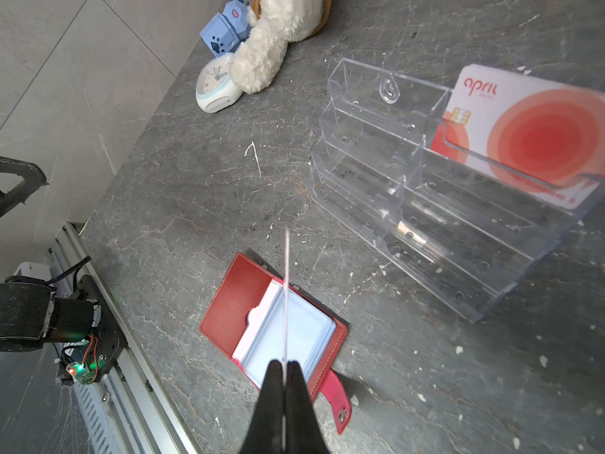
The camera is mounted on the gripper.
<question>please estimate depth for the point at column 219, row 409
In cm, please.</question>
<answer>28.0 centimeters</answer>
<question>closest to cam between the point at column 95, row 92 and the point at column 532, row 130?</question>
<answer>the point at column 532, row 130</answer>
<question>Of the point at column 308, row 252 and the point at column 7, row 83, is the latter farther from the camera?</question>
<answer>yep</answer>
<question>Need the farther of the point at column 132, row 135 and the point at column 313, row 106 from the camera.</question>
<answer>the point at column 132, row 135</answer>
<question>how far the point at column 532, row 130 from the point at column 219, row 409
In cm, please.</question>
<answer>35.6 centimeters</answer>
